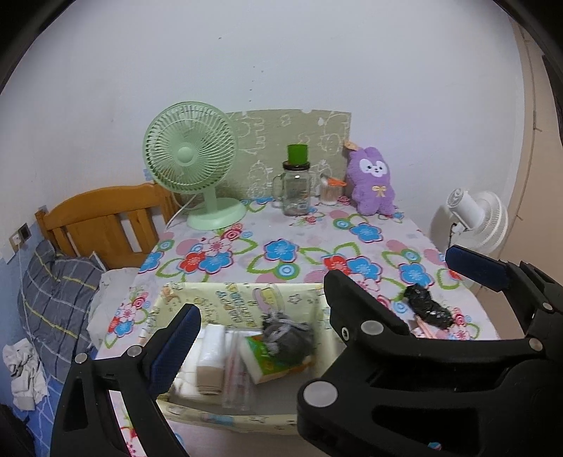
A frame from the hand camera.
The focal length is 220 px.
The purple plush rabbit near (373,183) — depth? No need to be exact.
55 centimeters from the camera.
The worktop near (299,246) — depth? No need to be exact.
47 centimeters from the camera.
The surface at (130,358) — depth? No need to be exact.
6 centimeters from the camera.
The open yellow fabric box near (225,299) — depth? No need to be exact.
24 centimeters from the camera.
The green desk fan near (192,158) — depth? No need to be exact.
39 centimeters from the camera.
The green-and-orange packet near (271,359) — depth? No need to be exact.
20 centimeters from the camera.
